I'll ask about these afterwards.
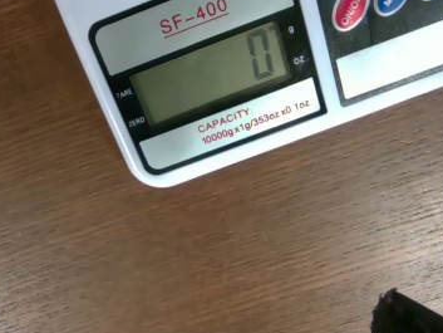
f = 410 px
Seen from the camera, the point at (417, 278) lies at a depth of 0.186 metres.
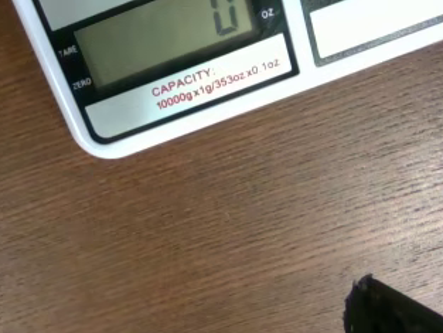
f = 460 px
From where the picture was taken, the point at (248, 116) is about 0.167 metres away.
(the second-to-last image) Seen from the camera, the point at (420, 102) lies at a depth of 0.167 metres.
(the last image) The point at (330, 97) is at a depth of 0.171 metres.
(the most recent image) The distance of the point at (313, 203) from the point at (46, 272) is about 0.105 metres.
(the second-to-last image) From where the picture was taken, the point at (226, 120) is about 0.144 metres away.
